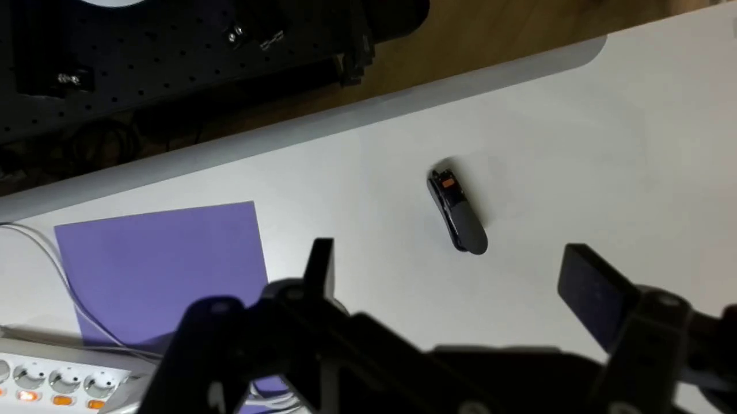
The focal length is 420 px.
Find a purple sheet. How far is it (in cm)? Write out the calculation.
Pixel: (167, 259)
Edge pixels: (72, 294), (265, 267)
Size in pixels = sqrt((265 - 72)**2 + (294 - 267)**2) = 195 px
True size ~ 25.8 cm
Distance = focal length * true size / size in pixels = 420 * 25.8 / 195 = 55.6 cm
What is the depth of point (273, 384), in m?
0.633
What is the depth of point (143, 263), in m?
0.579
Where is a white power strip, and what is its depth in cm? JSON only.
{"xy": [45, 373], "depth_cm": 56.2}
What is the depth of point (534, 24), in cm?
150.1
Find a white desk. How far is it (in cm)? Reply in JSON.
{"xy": [575, 144], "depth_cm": 64.0}
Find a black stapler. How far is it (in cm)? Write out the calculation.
Pixel: (458, 213)
Edge pixels: (440, 171), (476, 254)
Size in pixels = sqrt((476 - 440)**2 + (254 - 171)**2) = 90 px
True size ~ 12.6 cm
Distance = focal length * true size / size in pixels = 420 * 12.6 / 90 = 58.8 cm
